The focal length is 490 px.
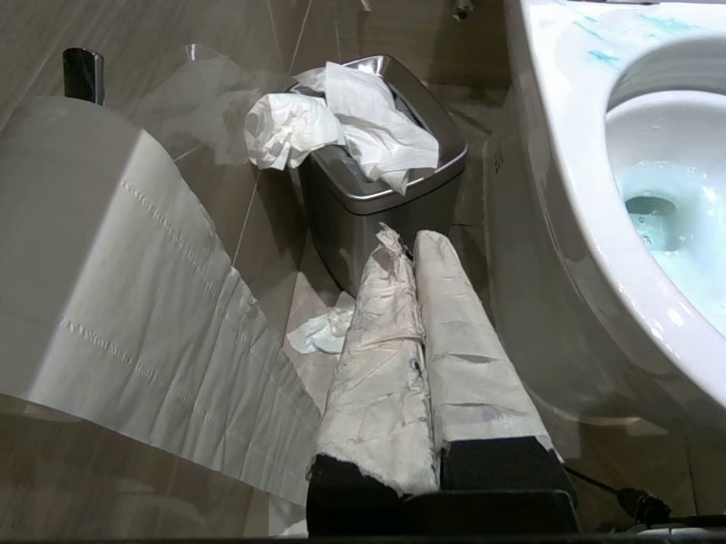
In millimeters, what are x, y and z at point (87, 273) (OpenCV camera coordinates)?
(-88, 0, 159)

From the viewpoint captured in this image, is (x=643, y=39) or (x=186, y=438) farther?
(x=643, y=39)

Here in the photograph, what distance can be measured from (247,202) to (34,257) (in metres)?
0.43

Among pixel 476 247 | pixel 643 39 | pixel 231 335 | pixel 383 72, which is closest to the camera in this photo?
pixel 231 335

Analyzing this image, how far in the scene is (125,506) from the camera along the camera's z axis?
1.147 ft

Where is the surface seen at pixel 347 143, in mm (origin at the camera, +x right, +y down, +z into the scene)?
(-19, -159, 609)

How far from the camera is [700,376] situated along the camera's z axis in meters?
0.33

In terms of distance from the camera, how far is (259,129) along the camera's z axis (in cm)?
54.5

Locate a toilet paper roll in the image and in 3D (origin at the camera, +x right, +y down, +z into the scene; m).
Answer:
(30, 248), at (-0.101, -0.007, 0.151)

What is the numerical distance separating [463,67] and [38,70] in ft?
3.03

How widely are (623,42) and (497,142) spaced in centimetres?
35.1

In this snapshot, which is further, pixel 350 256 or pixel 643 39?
pixel 350 256

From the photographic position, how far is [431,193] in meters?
0.59

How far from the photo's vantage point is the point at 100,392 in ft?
0.56

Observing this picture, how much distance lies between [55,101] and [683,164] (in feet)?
2.16

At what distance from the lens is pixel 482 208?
94.8 centimetres

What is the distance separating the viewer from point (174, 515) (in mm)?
428

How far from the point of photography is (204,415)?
263mm
